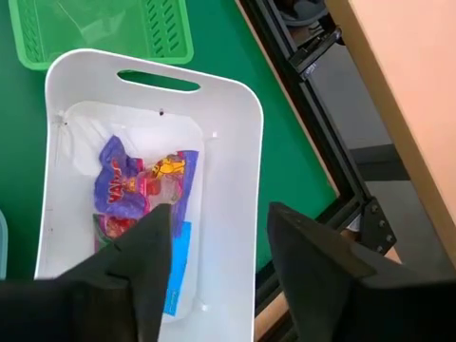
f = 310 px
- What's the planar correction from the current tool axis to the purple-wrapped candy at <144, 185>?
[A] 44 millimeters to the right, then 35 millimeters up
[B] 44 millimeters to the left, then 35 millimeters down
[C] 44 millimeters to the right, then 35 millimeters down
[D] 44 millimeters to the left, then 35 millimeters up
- [B]
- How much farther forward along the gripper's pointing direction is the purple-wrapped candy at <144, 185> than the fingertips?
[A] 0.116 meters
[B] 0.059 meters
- [A]
